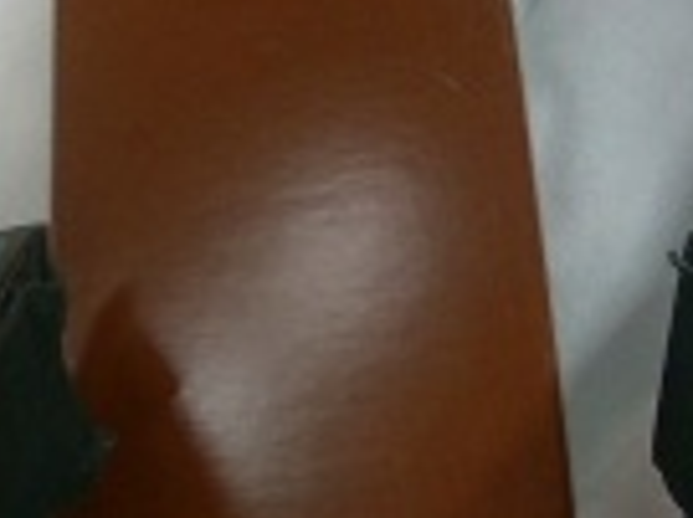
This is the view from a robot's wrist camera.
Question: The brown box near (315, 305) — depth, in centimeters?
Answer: The distance between the lens and the brown box near (315, 305) is 11.0 cm.

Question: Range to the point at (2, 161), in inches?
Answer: The z-distance from the camera to the point at (2, 161) is 6.9 in.

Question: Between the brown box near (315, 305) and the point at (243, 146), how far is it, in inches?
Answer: distance from the point at (243, 146) to the brown box near (315, 305) is roughly 0.7 in

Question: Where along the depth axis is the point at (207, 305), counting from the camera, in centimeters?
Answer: Looking through the camera, the point at (207, 305) is about 11.0 cm away.

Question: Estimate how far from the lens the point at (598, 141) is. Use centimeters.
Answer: The point at (598, 141) sits 18.1 cm from the camera.

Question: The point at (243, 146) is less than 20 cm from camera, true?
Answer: yes

